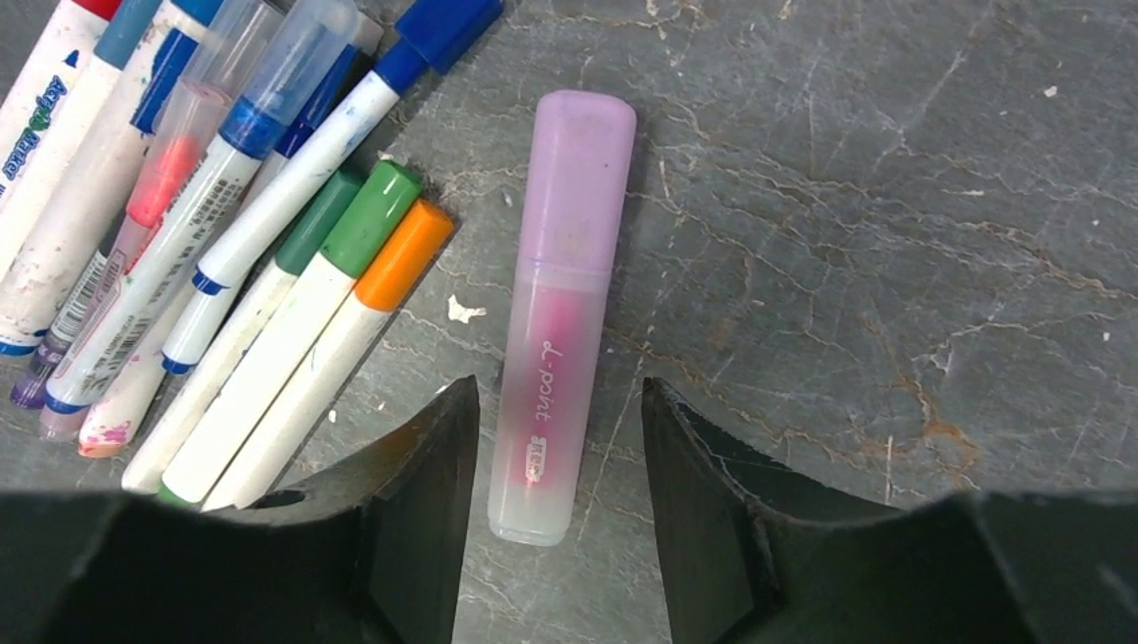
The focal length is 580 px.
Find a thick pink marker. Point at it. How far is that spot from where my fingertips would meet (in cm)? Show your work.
Where the fingertips would meet: pixel (559, 389), depth ≈ 15.0 cm
Thick pink marker: pixel (587, 121), depth ≈ 13.0 cm
Forward = object depth − fingertip depth = 13.0 − 15.0 = -2.0 cm
Right of the fingertips ≈ 0.6 cm
Down from the fingertips ≈ -6.2 cm
Straight-line distance = √(forward² + right² + down²) = √((-2.0)² + 0.6² + (-6.2)²) = 6.5 cm
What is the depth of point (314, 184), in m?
0.14
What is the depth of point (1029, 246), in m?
0.14
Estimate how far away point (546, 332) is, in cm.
14.3
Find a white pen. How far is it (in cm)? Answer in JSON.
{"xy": [258, 305], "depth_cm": 15.4}
